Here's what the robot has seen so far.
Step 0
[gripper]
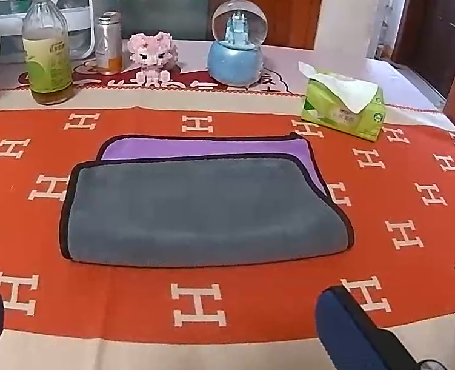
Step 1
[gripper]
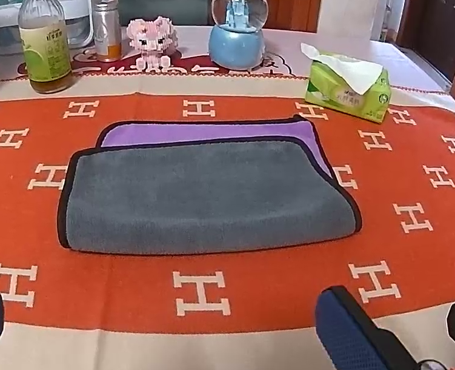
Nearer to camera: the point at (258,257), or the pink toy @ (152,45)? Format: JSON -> {"answer": "point at (258,257)"}
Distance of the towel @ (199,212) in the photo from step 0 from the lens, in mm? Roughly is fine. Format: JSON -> {"answer_mm": 398}
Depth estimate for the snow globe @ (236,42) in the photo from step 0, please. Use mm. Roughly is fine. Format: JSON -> {"answer_mm": 624}
